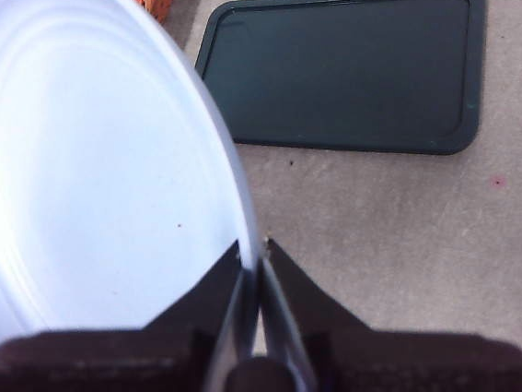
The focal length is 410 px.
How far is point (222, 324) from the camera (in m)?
0.08
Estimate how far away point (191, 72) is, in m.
0.11
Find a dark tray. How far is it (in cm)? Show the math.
Position in the image: (374, 69)
Edges: (198, 56), (481, 69)
Size in the image = sqrt((481 - 198)**2 + (69 - 56)**2) = 283 px
Real size ~ 27.0 cm
Depth = focal length * real size / size in the image = 410 * 27.0 / 283 = 39.1 cm
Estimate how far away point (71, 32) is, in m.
0.16
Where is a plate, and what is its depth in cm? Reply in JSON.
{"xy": [102, 193], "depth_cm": 18.2}
